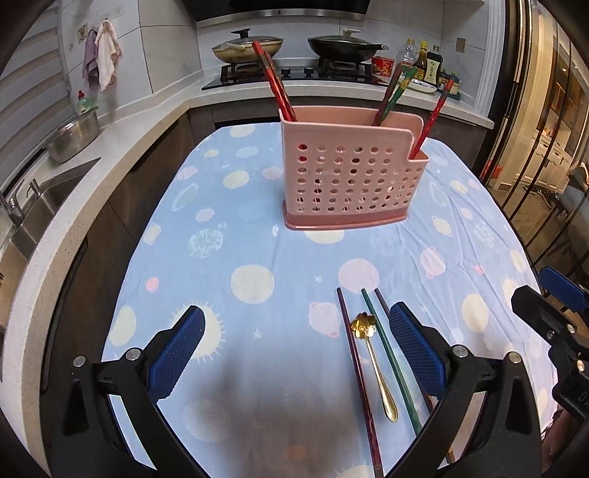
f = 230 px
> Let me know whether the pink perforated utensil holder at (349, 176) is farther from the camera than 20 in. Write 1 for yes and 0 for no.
0
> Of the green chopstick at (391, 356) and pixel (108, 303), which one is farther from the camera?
Pixel (108, 303).
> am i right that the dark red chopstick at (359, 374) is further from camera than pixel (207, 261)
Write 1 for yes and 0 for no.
0
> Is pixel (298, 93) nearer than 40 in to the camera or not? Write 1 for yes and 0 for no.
1
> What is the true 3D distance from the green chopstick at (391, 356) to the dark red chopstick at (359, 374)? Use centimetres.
About 3.7 cm.
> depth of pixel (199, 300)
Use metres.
About 0.230 m.
